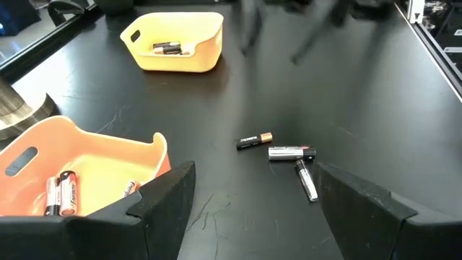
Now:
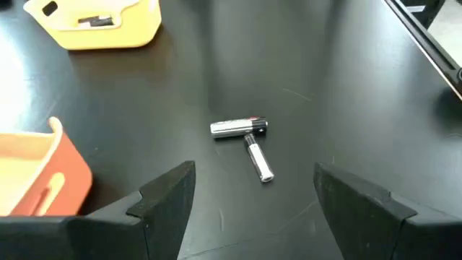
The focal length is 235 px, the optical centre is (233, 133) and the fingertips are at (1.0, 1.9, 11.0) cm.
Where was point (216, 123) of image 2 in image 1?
[273, 147]
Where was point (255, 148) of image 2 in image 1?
[305, 172]
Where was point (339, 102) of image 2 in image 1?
[377, 139]
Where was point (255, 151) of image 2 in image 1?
[305, 175]
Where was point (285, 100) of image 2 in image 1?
[330, 132]
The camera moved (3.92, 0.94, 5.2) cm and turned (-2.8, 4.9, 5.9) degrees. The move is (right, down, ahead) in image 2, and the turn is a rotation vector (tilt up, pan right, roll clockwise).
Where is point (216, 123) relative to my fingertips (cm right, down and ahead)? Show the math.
Match in image 1: (273, 147)
Lens distortion: small
Corrected for the turn = (273, 147) rotated by (2.8, -4.9, -5.9) degrees = (253, 132)
Shift in x = 253 - 216 = 37 px
Pixels from centre = 253 - 233 = 20 px
Depth = (focal length · move right - pixels from centre · move ahead) / shift = (235 · 3.92 - 20 · 5.2) / 37 = (921.2 - 104) / 37 = 817.2 / 37 = 22.1 cm
Right of the camera = (x - centre x) · depth / focal length = (216 - 233) · 22.1 / 235 = -1.6 cm
Down from the camera = (y - centre y) · depth / focal length = (123 - 133) · 22.1 / 235 = -0.9 cm
Offset = (right, down, depth) - fingertips = (-1.6, -0.9, 22.1) - (1.0, 1.9, 11.0) = (-2.6, -2.8, 11.1) cm
Is that point where the fingertips would close? no
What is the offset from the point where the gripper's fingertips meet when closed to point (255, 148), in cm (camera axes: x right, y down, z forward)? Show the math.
Match in image 1: (305, 172)
Lens distortion: small
Corrected for the turn = (305, 172) rotated by (2.8, -4.9, -5.9) degrees = (286, 153)
Shift in x = 286 - 255 = 31 px
Pixels from centre = 286 - 233 = 53 px
Depth = (focal length · move right - pixels from centre · move ahead) / shift = (235 · 3.92 - 53 · 5.2) / 31 = (921.2 - 275.6) / 31 = 645.6 / 31 = 20.8 cm
Right of the camera = (x - centre x) · depth / focal length = (255 - 233) · 20.8 / 235 = 1.9 cm
Down from the camera = (y - centre y) · depth / focal length = (148 - 133) · 20.8 / 235 = 1.3 cm
Offset = (right, down, depth) - fingertips = (1.9, 1.3, 20.8) - (1.0, 1.9, 11.0) = (0.9, -0.6, 9.8) cm
Is that point where the fingertips would close? no
